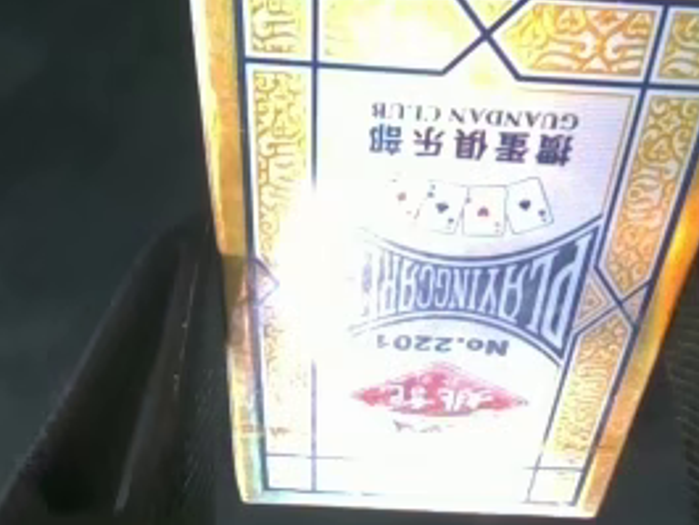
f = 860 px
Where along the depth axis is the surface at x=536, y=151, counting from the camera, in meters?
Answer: Approximately 0.105 meters.
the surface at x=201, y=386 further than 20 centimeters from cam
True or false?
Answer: false
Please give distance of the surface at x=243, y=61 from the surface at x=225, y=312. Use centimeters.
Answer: Somewhere around 4.1 centimeters.
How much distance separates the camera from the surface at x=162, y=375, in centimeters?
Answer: 10.2 centimeters.
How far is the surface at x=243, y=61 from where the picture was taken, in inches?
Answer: Its depth is about 4.0 inches.
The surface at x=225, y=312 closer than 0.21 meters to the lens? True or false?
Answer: true
